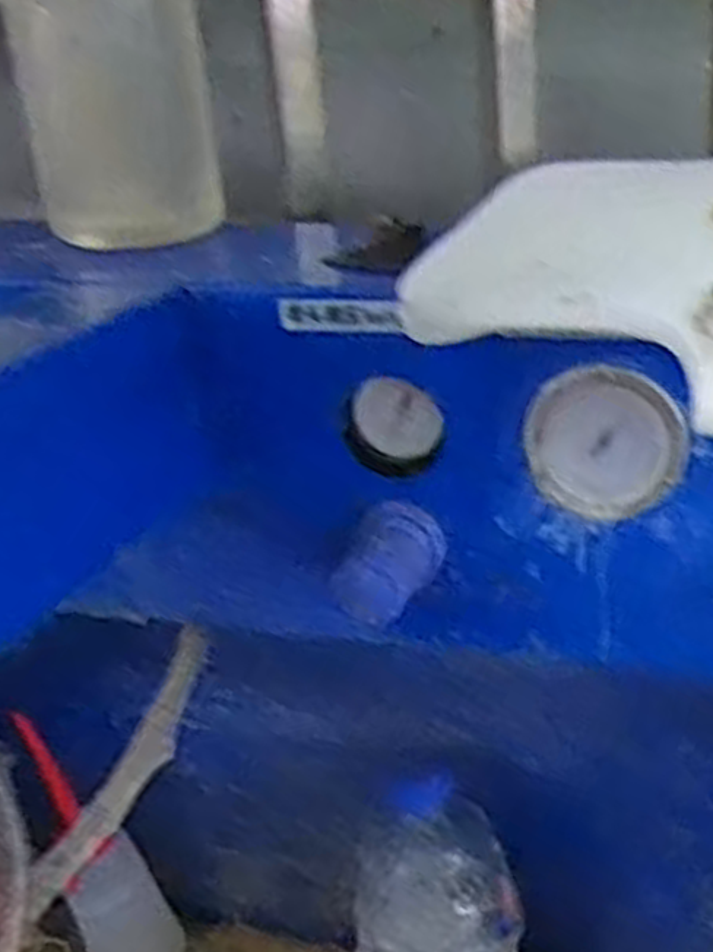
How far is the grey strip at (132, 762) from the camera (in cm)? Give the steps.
Endpoints: (208, 641), (32, 923)
Actual span ≈ 12.8 cm
Span in the image = sqrt((208 - 32)^2 + (923 - 641)^2) = 332 px
Focal length ≈ 1090 px
Depth = focal length * actual span / span in the image = 1090 * 12.8 / 332 = 42.0 cm
